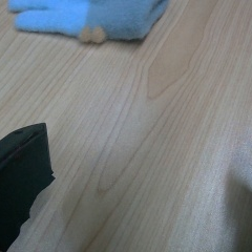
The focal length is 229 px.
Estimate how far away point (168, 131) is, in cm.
12.0
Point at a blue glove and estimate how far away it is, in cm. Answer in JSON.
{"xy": [87, 16], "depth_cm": 15.8}
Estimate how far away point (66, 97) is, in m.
0.136
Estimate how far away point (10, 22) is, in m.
0.179
